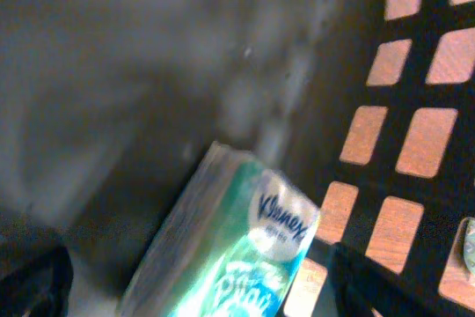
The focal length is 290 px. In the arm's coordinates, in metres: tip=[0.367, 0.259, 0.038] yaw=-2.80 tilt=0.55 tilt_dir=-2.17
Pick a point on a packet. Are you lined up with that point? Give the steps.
Packet: pixel (216, 269)
Where the gripper would land: (197, 260)
Error right in the image: about 0.003 m
Error up in the image: about 0.000 m
Image right, in the arm's axes = (cos(yaw), sin(yaw)) = (cos(-2.80), sin(-2.80)) = (-0.942, -0.335)
Image up, in the arm's axes = (-sin(yaw), cos(yaw)) = (0.335, -0.942)
Move = error right * image right + error up * image up = 0.003 * (-0.942, -0.335) + 0.000 * (0.335, -0.942) = (-0.003, -0.001) m
New position = tip + move = (0.367, 0.259) + (-0.003, -0.001) = (0.364, 0.258) m
Length of the move = sqrt((-0.003)^2 + (-0.001)^2) = 0.003 m
Lined up (within 0.02 m)? 0.003 < 0.02, so yes
